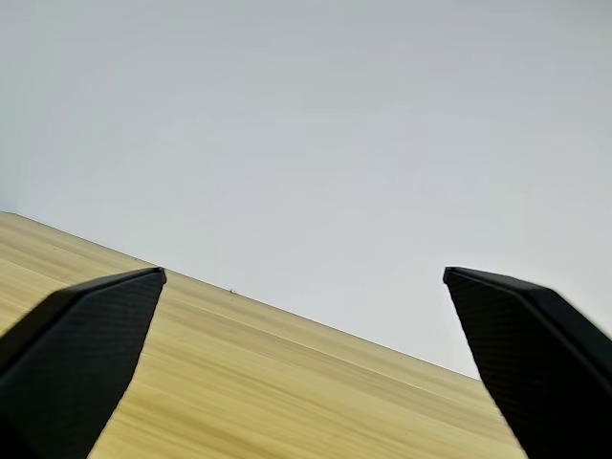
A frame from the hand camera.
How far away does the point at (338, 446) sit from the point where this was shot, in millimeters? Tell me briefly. The camera is separated from the point at (338, 446) by 289 millimeters.
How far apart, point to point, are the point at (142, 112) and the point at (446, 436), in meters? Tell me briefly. A string stretched from the point at (142, 112) to the point at (446, 436) would measure 0.929 meters.
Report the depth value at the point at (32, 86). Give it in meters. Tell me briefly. The z-distance from the camera to the point at (32, 86) is 0.772 meters.
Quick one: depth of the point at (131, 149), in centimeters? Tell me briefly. The point at (131, 149) appears at a camera distance of 76.3 centimeters.
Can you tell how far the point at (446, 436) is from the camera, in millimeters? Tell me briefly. Along the camera's viewing axis, the point at (446, 436) is 382 millimeters out.
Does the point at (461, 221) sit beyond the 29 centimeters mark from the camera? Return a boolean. true
